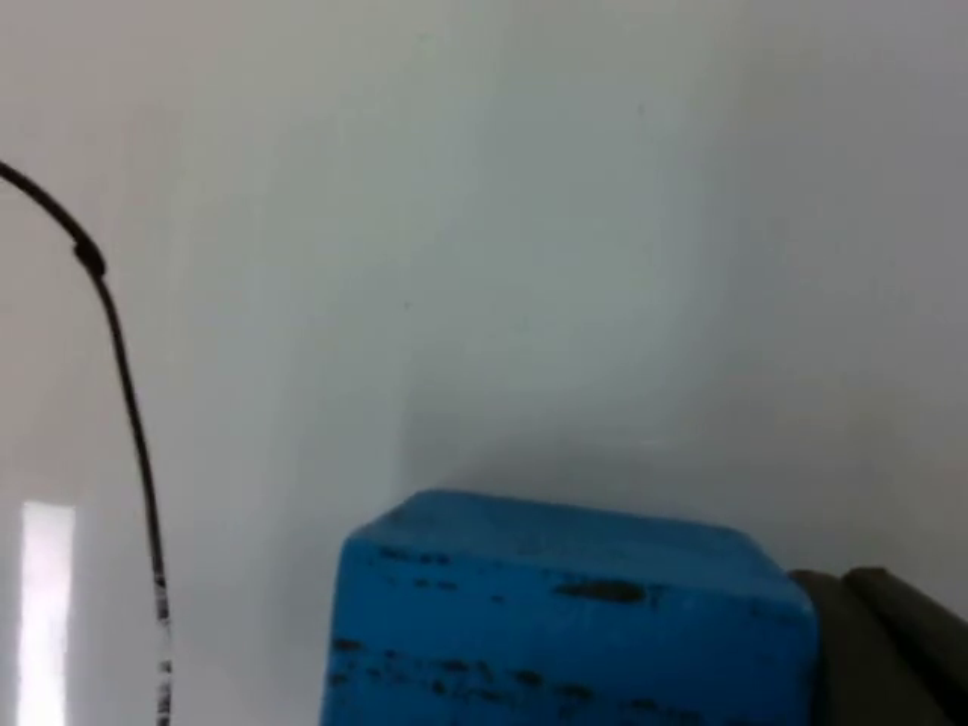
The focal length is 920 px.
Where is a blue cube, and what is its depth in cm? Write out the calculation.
Position in the image: (567, 620)
Endpoints: (333, 608), (812, 608)
Span in pixels = 812 - 333 = 479 px
Physical span: about 5.4 cm
Depth = focal length * physical span / span in pixels = 920 * 5.4 / 479 = 10.4 cm
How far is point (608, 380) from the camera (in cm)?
15.8
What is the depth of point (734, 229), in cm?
15.6
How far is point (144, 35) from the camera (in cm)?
17.2
